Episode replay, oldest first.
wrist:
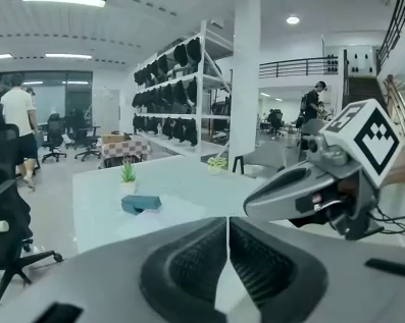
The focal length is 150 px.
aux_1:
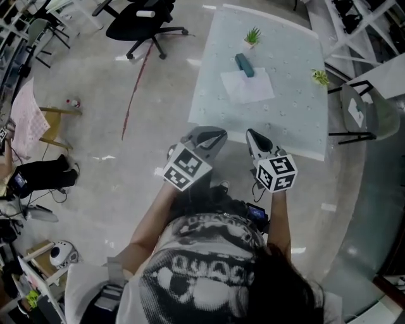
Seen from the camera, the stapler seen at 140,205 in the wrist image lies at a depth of 0.41 meters.
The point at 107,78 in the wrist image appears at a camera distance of 4.33 meters.
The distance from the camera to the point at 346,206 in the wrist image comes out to 0.13 meters.
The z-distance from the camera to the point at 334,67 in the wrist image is 4.51 meters.
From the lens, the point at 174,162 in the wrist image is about 0.91 meters away.
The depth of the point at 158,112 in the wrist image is 2.40 meters.
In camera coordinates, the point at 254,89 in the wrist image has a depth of 1.57 meters.
